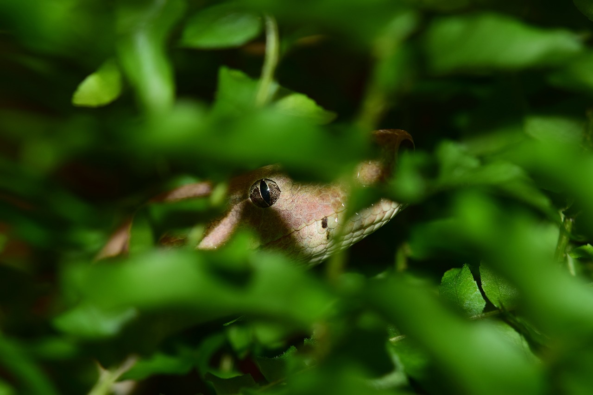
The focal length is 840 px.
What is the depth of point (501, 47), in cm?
11.4
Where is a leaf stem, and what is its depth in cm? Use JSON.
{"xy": [268, 61], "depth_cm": 13.2}
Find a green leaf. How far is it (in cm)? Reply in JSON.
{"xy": [495, 44], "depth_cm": 11.4}
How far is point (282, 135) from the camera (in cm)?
10.0
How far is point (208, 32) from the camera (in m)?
0.13
